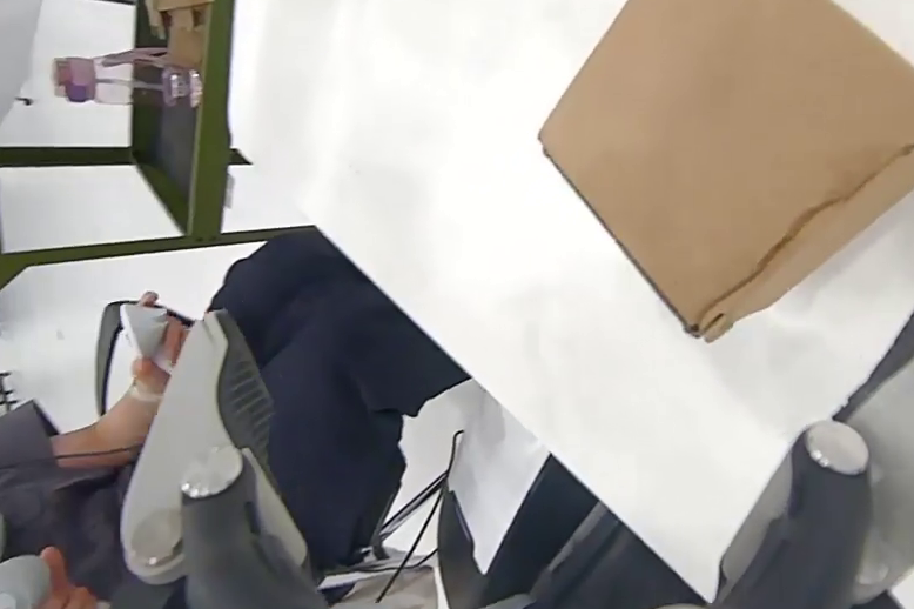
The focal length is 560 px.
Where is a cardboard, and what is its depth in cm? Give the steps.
Position in the image: (736, 127)
Endpoints: (598, 218), (846, 13)
Apparent size = √((846 − 598)² + (218 − 13)²) = 322 px
Physical size ≈ 8.3 cm
Depth = focal length × physical size ÷ apparent size = 560 × 8.3 ÷ 322 = 14.4 cm
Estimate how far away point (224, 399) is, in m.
0.098
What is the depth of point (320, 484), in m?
0.648
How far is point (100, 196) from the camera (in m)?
2.433
